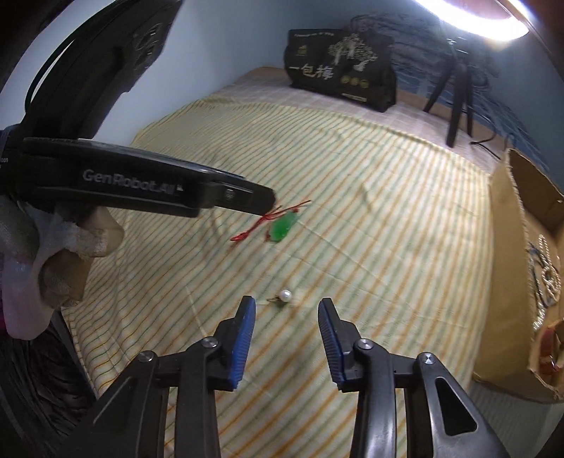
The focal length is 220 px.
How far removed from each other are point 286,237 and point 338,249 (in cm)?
4.3

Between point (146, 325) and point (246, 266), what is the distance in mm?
107

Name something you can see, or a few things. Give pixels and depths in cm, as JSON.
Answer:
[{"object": "pearl earring", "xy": [284, 295], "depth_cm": 15.1}]

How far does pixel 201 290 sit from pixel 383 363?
0.14 metres

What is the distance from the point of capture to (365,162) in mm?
218

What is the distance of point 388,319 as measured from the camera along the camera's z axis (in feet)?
0.43

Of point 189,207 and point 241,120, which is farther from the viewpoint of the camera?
point 241,120

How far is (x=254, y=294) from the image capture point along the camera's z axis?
0.16m

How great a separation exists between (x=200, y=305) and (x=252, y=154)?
0.19 metres

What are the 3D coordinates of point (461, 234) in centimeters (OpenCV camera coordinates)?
(17.0, -1.0, 15.5)

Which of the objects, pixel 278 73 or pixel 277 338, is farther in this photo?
pixel 278 73

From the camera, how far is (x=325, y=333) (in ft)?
0.32

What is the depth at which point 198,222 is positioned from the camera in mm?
203

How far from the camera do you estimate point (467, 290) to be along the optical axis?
128mm

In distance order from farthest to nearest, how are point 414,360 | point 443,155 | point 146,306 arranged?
1. point 443,155
2. point 146,306
3. point 414,360

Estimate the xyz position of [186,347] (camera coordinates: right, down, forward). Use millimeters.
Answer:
(-74, 78, 140)

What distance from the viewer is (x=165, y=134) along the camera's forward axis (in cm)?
33.0

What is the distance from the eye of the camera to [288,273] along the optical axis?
162mm
